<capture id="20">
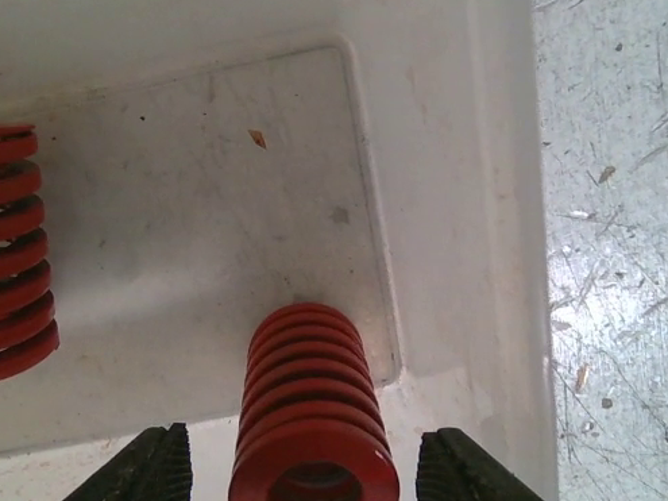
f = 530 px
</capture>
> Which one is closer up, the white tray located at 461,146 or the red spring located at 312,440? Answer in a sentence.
Between the red spring located at 312,440 and the white tray located at 461,146, the nearer to the camera turns out to be the red spring.
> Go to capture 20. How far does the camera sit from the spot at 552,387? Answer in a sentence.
From the lens, the spot at 552,387 is about 0.148 m away.
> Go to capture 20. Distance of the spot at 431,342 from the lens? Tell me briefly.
The depth at the spot at 431,342 is 0.141 m.
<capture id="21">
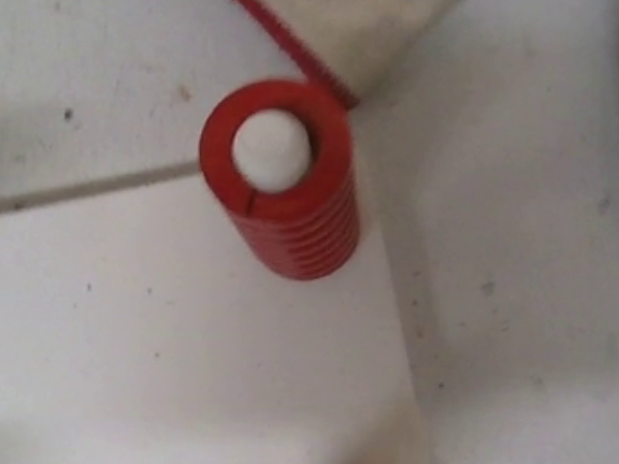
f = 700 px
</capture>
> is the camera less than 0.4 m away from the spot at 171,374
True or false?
True.
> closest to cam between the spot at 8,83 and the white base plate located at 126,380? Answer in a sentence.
Comparing the spot at 8,83 with the white base plate located at 126,380, the nearer to the camera is the white base plate located at 126,380.
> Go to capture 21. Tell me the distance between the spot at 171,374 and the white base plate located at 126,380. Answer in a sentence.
A straight line from the spot at 171,374 to the white base plate located at 126,380 would be 0.012 m long.
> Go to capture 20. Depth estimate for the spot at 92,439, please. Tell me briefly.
The depth of the spot at 92,439 is 0.143 m.
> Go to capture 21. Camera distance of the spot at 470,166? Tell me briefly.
The spot at 470,166 sits 0.198 m from the camera.
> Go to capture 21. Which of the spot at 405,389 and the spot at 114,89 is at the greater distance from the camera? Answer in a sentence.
Of the spot at 405,389 and the spot at 114,89, the camera is farther from the spot at 114,89.
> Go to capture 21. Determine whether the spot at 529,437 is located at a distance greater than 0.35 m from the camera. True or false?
False.
